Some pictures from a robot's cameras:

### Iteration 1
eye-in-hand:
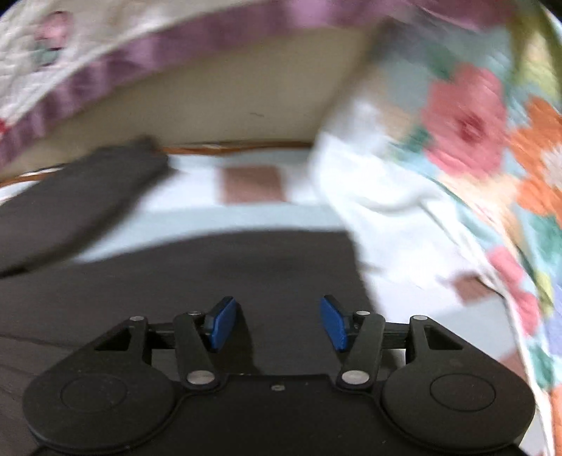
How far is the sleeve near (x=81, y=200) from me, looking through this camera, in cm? 21.6 centimetres

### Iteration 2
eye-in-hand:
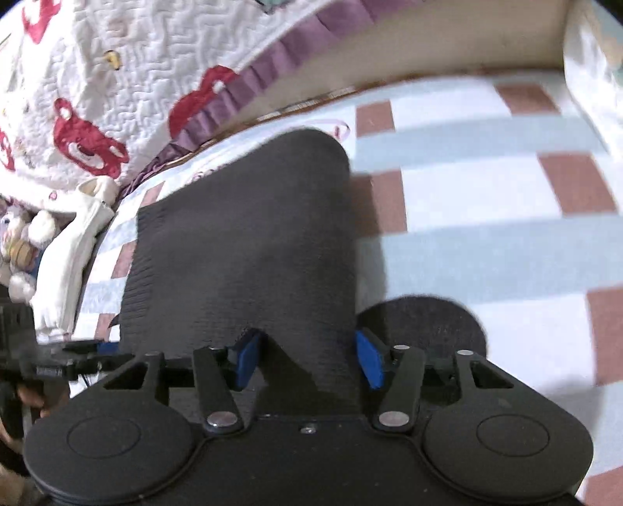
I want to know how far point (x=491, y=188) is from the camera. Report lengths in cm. 20.7 centimetres
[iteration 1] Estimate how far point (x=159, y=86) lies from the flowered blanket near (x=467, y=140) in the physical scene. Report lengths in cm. 36.6 centimetres
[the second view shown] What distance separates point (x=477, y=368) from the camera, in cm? 7.8 centimetres

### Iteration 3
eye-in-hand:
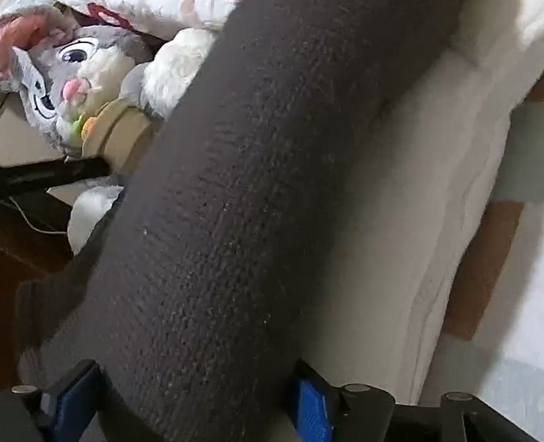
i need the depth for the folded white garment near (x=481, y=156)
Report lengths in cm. 19.5 centimetres
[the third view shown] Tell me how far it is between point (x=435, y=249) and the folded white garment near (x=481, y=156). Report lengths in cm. 5.3 centimetres
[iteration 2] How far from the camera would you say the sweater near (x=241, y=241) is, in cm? 18.9 centimetres
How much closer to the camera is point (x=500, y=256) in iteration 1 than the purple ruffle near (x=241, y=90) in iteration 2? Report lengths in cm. 18.3 centimetres
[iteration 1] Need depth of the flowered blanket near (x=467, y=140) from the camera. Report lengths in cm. 24.7 centimetres
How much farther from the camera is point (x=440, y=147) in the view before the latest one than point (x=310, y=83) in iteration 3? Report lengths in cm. 10.1 centimetres
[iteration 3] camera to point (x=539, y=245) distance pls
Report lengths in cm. 18.4 centimetres
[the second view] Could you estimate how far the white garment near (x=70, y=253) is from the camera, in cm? 47.7 centimetres
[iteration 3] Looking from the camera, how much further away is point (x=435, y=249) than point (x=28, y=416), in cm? 10.1 centimetres
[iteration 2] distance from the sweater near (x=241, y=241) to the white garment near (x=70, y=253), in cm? 54.6 centimetres
